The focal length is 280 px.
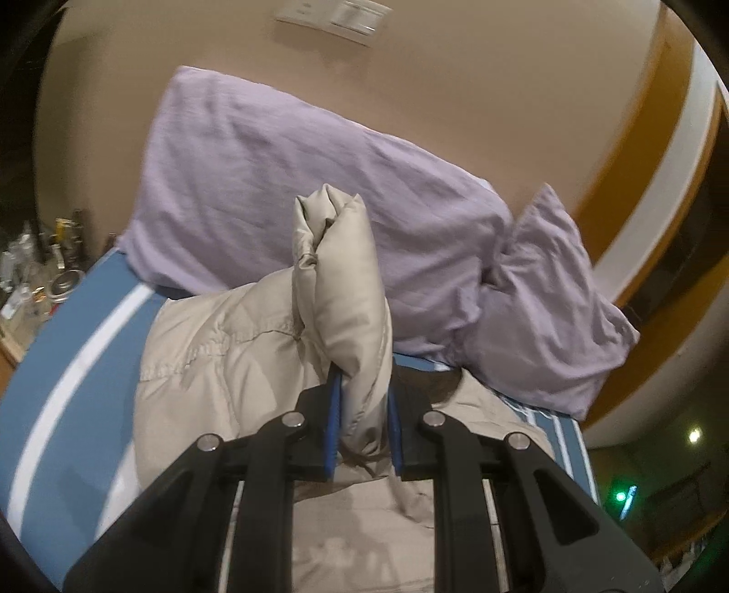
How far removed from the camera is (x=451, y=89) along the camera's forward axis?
338mm

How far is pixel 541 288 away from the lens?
1.416 feet

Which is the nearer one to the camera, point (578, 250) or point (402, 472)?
point (402, 472)

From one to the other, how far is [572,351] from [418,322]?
360mm

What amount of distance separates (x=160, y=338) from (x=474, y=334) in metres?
0.475

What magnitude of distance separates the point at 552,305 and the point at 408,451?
0.501 meters

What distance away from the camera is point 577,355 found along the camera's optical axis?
1.567 ft

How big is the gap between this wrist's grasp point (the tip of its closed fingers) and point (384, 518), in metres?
0.225

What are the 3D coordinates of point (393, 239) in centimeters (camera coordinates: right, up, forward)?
(4.0, 7.9, 36.6)

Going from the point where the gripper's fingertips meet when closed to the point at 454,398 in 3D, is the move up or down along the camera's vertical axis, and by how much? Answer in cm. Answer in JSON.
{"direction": "down", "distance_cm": 12.8}

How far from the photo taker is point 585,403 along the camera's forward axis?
1.900ft

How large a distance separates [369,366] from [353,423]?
0.022 metres

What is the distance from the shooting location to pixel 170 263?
332mm

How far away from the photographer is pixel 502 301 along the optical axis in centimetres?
44.7

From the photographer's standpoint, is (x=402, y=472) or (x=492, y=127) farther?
(x=492, y=127)

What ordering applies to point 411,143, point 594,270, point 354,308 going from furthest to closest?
point 594,270, point 411,143, point 354,308

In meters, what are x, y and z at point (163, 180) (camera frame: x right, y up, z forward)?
(-0.286, 0.169, 0.300)

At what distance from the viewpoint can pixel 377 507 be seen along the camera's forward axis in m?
0.243

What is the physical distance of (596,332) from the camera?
49.1 centimetres

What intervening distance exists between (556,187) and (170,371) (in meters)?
0.621

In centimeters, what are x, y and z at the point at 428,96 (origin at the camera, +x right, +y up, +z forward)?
(10.3, 31.9, 34.9)

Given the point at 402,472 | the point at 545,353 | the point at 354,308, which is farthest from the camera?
the point at 545,353

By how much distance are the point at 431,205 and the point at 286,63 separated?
0.330 m

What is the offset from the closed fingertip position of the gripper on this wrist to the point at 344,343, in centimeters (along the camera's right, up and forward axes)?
(-0.6, 2.0, -3.4)

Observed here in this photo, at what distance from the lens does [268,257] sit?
0.349m

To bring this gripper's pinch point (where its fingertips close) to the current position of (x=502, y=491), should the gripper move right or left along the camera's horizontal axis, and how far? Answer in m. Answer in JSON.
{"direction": "right", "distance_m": 0.037}

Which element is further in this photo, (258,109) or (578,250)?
(578,250)
